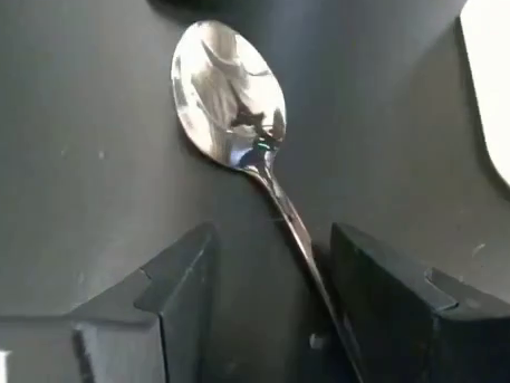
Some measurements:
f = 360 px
In the photo, the silver spoon at (230,104) is found to the left of the gripper.
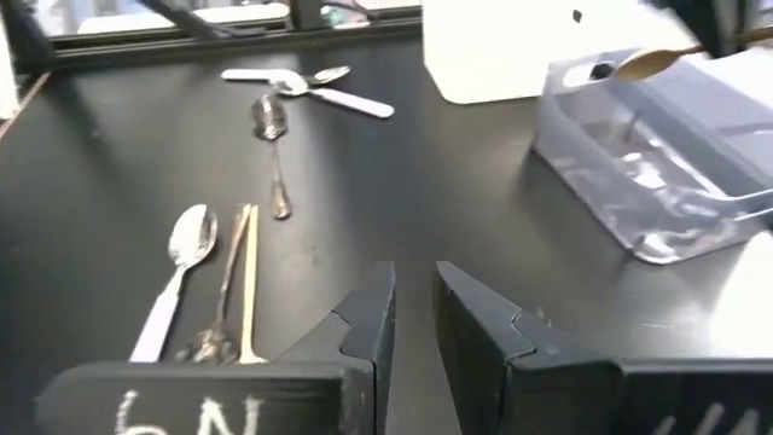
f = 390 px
In the photo, the handle at (382,110) is found to the left of the gripper.
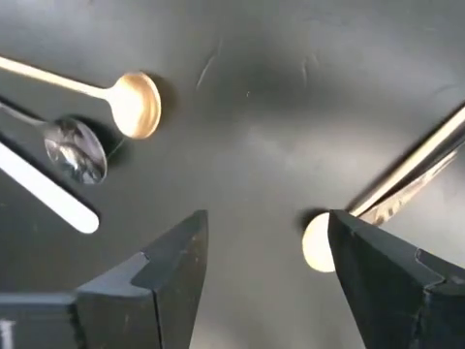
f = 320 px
In the photo, the gold spoon at (133,97) is found to the left of the gripper.
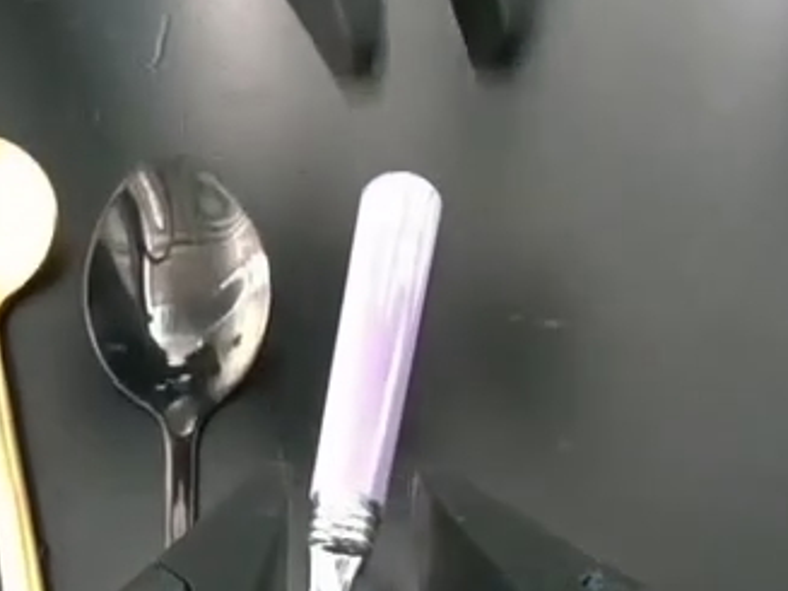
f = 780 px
In the photo, the silver spoon at (174,295) is found to the left of the gripper.
